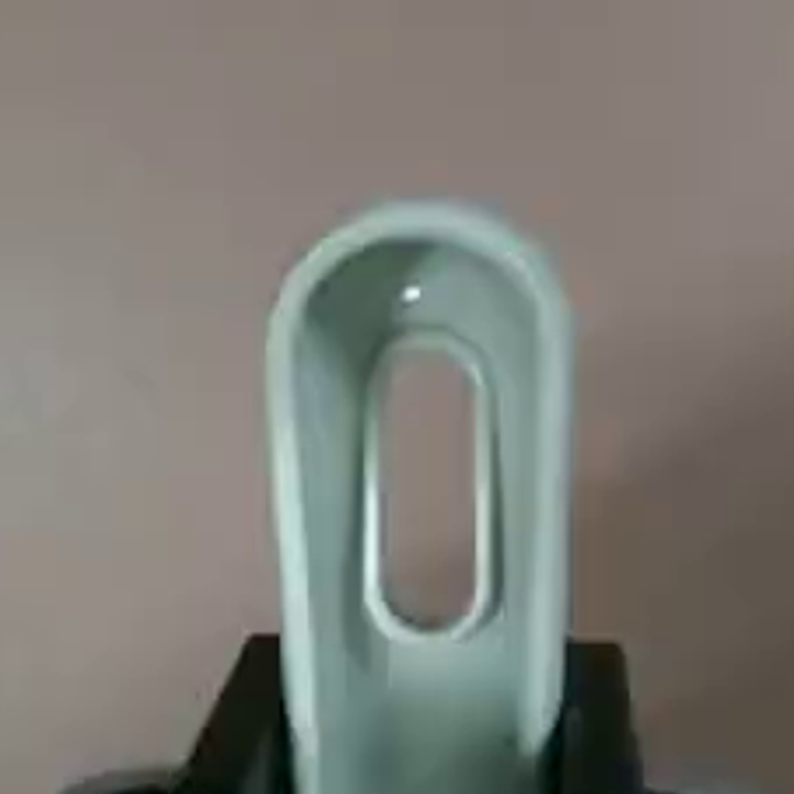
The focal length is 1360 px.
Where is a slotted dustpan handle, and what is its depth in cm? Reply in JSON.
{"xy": [421, 725], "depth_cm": 14.6}
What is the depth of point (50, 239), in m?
0.441
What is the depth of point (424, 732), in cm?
14.6
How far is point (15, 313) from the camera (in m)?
0.437
